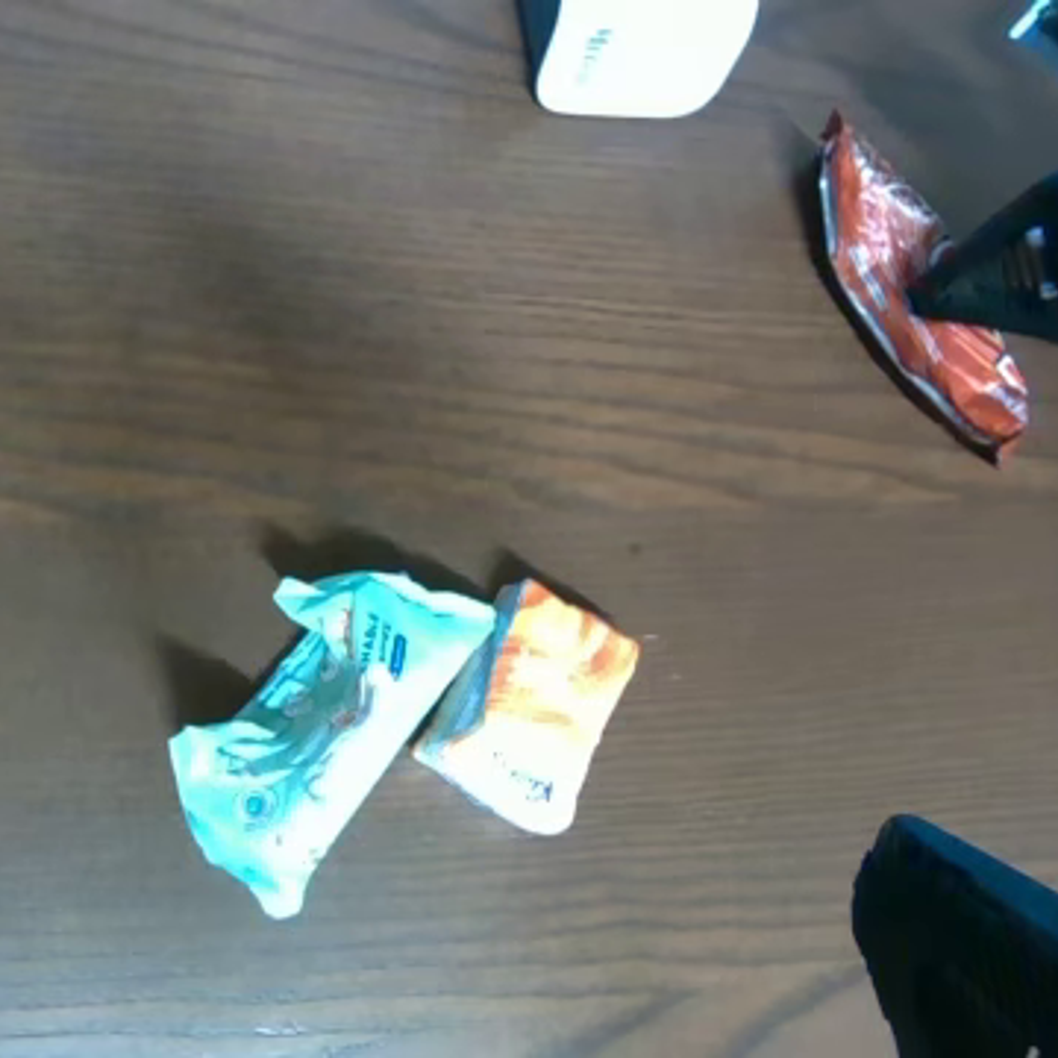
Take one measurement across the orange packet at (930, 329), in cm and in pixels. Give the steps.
Physical size ≈ 16.6 cm
Endpoints: (826, 134), (997, 456)
Size in pixels = √((997 - 826)² + (456 - 134)²) = 365 px
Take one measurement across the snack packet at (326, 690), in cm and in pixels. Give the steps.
Physical size ≈ 10.8 cm
Endpoints: (210, 860), (405, 576)
Size in pixels = √((405 - 210)² + (860 - 576)²) = 345 px
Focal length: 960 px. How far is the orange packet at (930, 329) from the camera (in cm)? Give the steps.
Depth = focal length · physical size / size in pixels = 960 · 16.6 / 365 = 43.7 cm
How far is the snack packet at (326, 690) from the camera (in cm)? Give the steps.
Depth = focal length · physical size / size in pixels = 960 · 10.8 / 345 = 30.1 cm
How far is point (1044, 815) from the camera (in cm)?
39.1
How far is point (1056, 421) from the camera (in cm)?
44.8
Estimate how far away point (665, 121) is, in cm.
44.5
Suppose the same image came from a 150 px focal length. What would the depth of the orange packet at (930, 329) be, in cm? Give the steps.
Depth = focal length · physical size / size in pixels = 150 · 16.6 / 365 = 6.8 cm
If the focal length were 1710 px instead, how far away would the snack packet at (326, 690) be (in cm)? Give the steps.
Depth = focal length · physical size / size in pixels = 1710 · 10.8 / 345 = 53.5 cm
